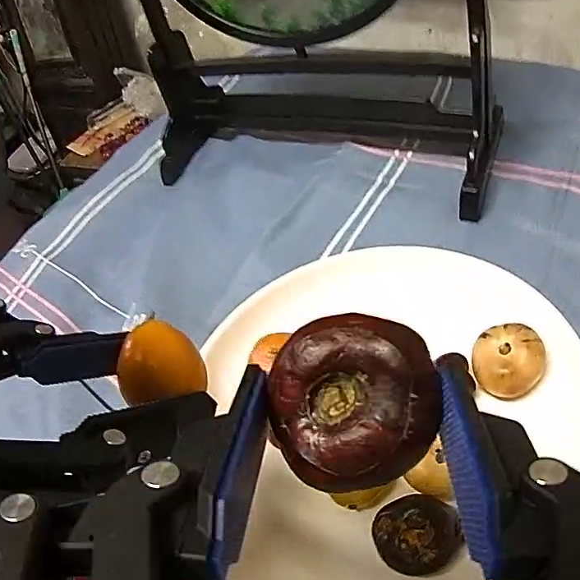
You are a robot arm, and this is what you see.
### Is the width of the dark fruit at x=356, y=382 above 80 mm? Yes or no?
no

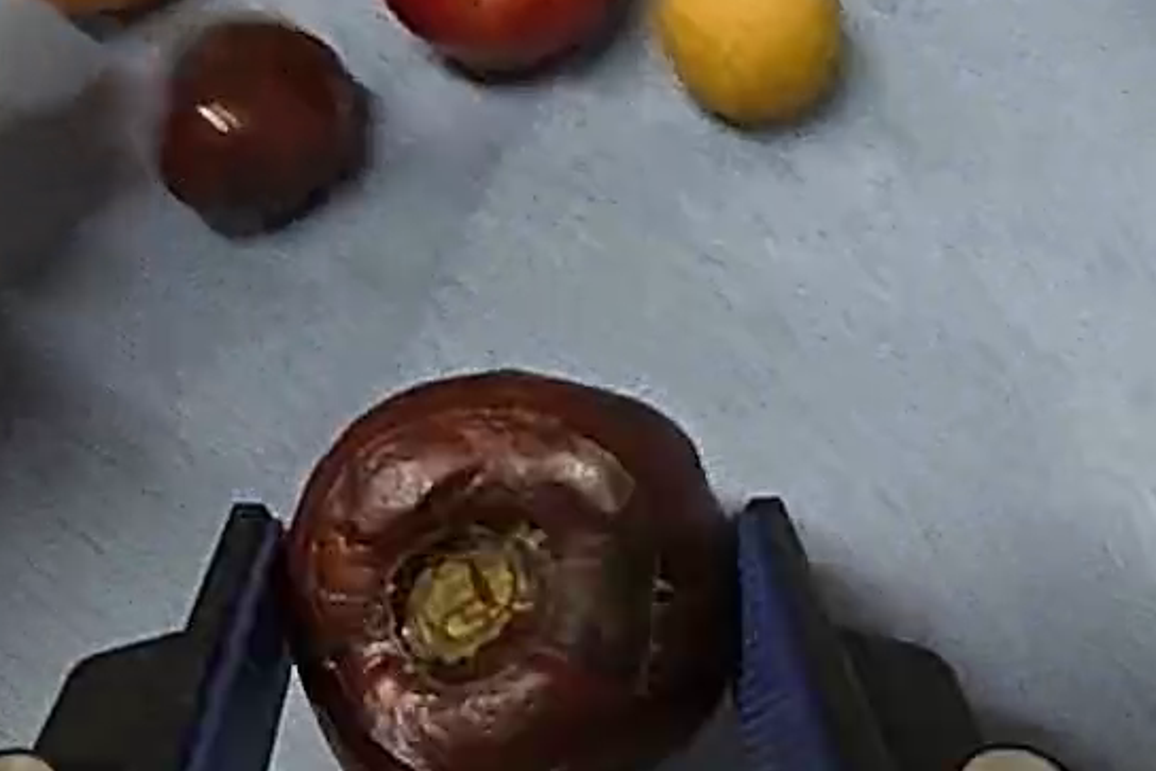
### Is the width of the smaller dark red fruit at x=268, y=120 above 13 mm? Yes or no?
yes

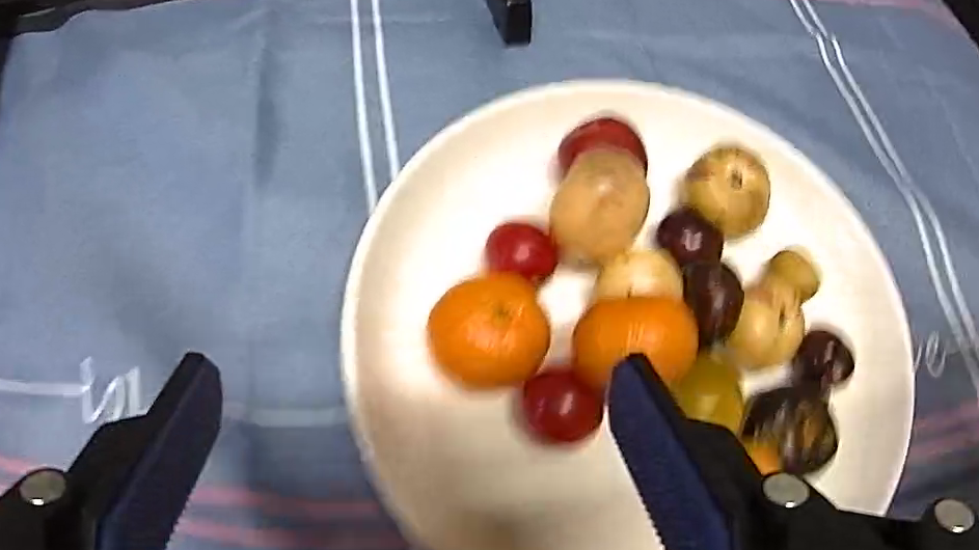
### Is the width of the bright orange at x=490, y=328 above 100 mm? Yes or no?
no

